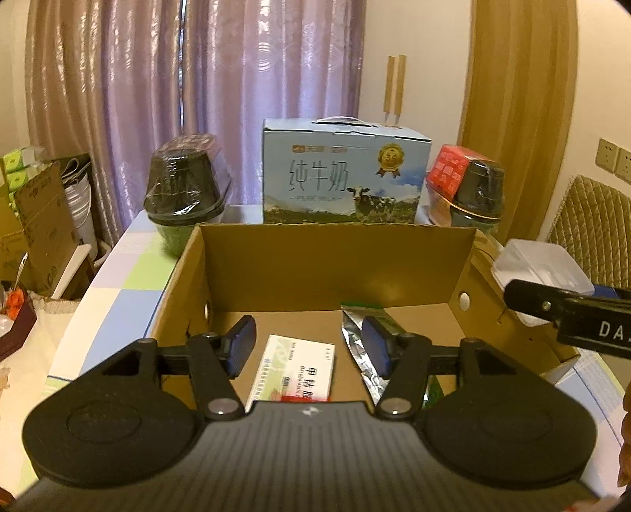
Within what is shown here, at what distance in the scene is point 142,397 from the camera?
5.6 cm

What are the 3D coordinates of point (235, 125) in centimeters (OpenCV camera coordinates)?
(-35.6, -59.3, 127.9)

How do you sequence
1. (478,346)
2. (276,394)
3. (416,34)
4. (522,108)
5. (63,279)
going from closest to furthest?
(478,346) < (276,394) < (522,108) < (416,34) < (63,279)

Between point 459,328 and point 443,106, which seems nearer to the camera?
point 459,328

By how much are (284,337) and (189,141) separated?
0.34m

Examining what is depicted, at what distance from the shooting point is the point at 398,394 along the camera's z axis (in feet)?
0.21

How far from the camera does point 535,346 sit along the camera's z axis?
21.4 cm

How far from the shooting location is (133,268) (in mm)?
423

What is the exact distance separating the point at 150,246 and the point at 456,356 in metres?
0.53

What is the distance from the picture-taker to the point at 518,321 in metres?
0.24

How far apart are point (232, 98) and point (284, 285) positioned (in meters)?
1.19

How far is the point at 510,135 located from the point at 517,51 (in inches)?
9.82

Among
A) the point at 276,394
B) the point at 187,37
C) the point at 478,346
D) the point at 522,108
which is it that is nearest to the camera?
the point at 478,346

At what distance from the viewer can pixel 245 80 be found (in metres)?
1.18

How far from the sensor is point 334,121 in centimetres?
47.1

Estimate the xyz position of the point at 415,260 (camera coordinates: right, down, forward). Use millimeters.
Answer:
(129, 14, 343)

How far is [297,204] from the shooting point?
0.47m

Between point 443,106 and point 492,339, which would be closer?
point 492,339

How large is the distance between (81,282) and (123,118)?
790 mm

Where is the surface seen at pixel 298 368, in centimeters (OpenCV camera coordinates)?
(-1.2, 11.9, 27.8)

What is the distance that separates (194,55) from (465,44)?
1.11 m

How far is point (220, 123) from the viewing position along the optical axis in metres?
1.25

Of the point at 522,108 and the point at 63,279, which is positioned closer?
the point at 522,108
